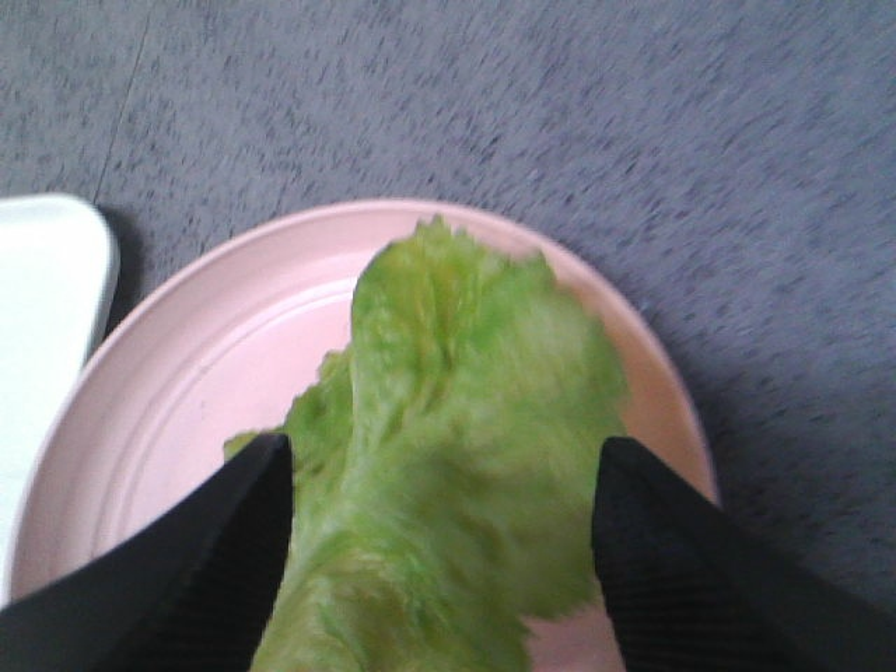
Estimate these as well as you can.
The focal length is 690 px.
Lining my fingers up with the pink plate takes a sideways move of 2.7 inches to the left.
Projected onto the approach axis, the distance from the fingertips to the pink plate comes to 4.8 inches.
